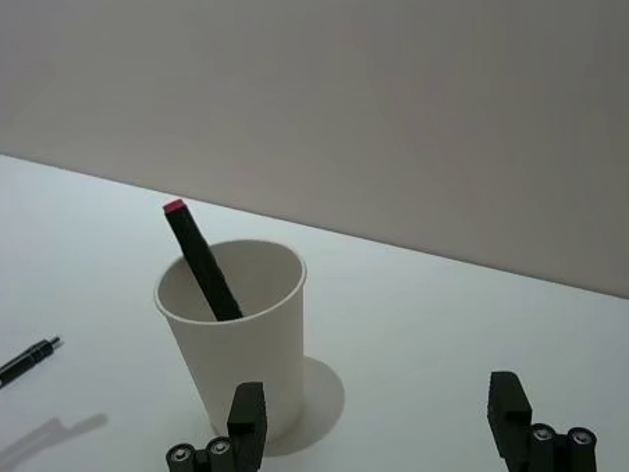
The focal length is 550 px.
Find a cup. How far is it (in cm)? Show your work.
Location: (256, 347)
Endpoints: (176, 338), (302, 341)
Apparent size = sqrt((302 - 176)^2 + (341 - 338)^2) = 126 px
Physical size ≈ 7.5 cm
Distance from the camera = focal length * physical size / apparent size = 550 * 7.5 / 126 = 32.7 cm
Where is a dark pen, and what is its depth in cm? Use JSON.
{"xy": [14, 368], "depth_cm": 42.3}
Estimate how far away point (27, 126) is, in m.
0.743
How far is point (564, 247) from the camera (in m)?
0.478
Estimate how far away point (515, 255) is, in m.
0.503
